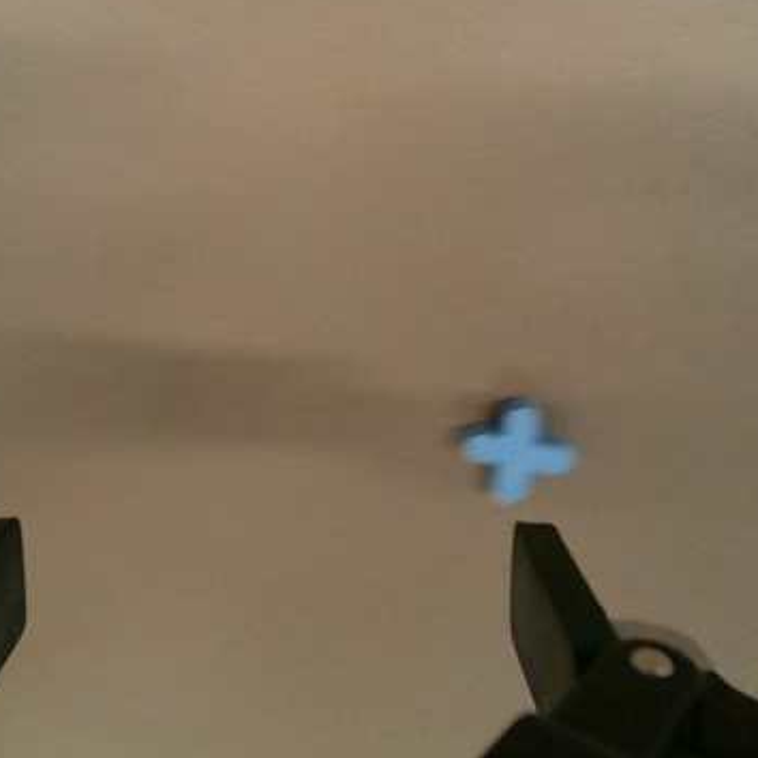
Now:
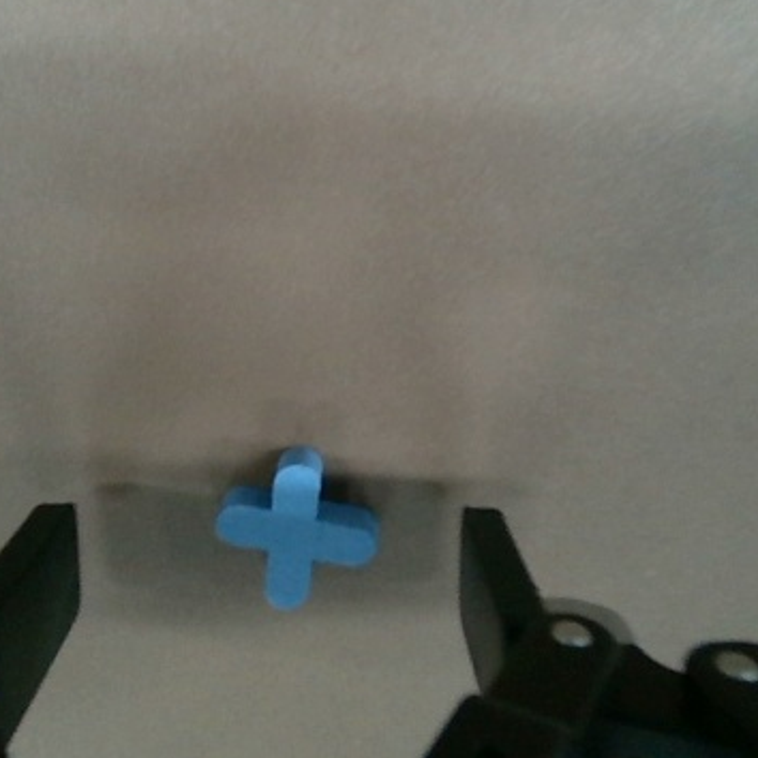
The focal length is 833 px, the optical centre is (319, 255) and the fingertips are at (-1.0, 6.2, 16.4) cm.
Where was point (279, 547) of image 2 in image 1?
[506, 463]
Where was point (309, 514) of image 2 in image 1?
[529, 440]
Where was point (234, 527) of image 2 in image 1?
[477, 449]
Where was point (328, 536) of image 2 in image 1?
[541, 454]
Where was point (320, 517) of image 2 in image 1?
[536, 441]
